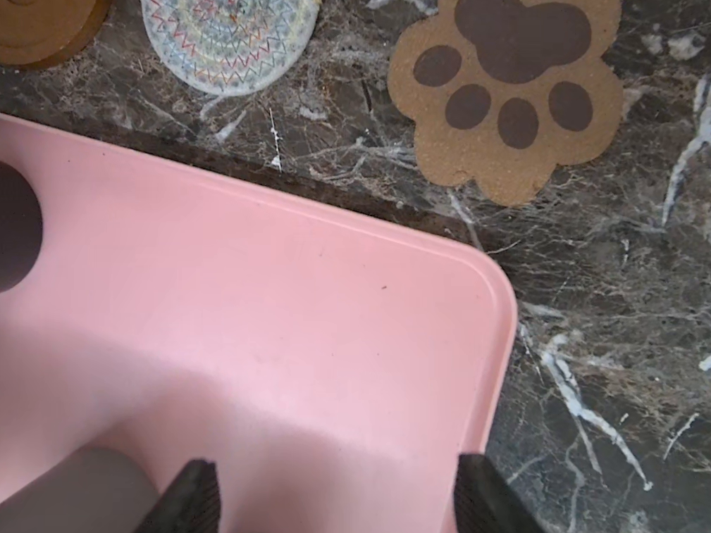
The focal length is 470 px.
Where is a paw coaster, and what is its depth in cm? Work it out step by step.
Location: (510, 65)
Edge pixels: (396, 47), (622, 103)
Span in pixels = √((622 − 396)² + (103 − 47)²) = 233 px
Physical span ≈ 11.6 cm
Distance from the camera = focal length × physical span / span in pixels = 470 × 11.6 / 233 = 23.4 cm
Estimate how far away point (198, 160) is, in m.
0.278
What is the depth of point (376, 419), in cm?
26.1
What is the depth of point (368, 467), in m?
0.262
